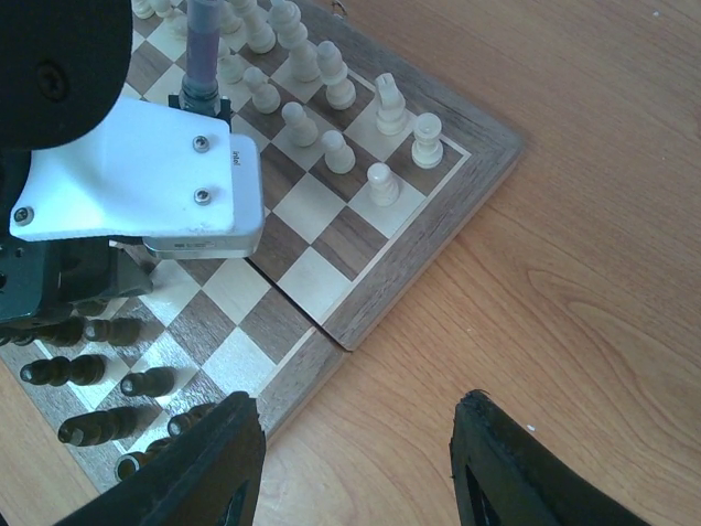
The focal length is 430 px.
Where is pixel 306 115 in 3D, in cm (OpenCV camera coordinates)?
(-2.5, -8.6, 25.0)

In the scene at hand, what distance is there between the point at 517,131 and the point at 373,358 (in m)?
0.156

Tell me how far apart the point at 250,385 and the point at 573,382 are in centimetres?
16.6

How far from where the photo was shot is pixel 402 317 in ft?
0.794

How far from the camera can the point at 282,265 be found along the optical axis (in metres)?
0.234

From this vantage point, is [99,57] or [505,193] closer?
[99,57]

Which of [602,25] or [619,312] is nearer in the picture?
[619,312]

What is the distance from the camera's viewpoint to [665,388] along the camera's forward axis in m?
0.212

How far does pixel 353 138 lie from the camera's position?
0.795 ft

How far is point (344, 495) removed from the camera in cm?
22.9

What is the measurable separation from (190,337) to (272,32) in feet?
0.615

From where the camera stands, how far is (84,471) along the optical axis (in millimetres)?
231

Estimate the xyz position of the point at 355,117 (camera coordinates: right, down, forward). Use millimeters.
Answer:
(3, -83, 245)

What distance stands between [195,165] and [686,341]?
0.794ft

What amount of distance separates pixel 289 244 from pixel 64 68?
0.169 metres

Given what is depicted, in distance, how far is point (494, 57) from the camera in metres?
0.264

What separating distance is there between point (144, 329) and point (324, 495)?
13.4cm

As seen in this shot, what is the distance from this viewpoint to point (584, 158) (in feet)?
0.793

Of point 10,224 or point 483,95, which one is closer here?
point 10,224

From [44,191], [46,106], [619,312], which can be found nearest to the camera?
[46,106]

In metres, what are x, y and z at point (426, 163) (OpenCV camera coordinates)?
(0.040, -0.052, 0.227)

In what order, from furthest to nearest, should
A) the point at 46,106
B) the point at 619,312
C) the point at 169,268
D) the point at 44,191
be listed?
the point at 169,268
the point at 619,312
the point at 44,191
the point at 46,106

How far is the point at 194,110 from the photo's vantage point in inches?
5.96
